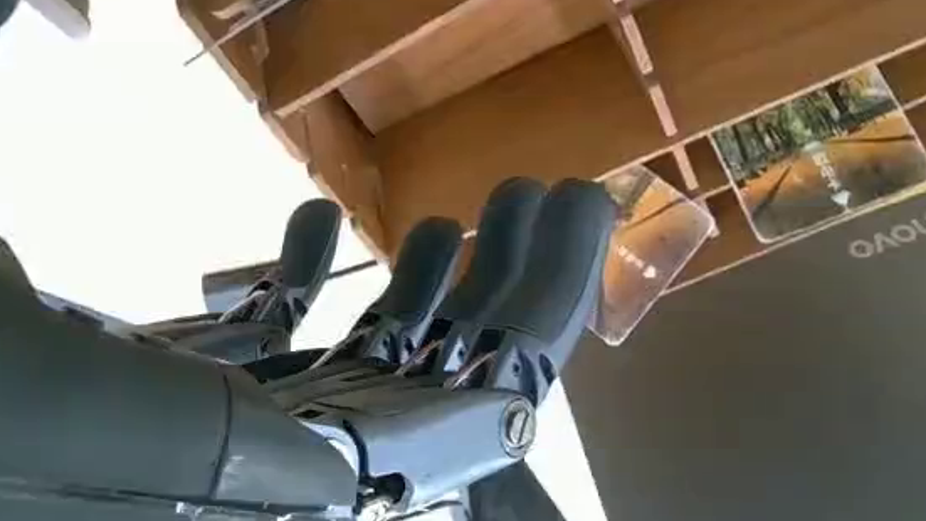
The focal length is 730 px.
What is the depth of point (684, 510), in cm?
29.0
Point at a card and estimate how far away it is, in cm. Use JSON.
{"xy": [819, 157], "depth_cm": 22.6}
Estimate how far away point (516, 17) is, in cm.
24.2
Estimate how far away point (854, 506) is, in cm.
27.2
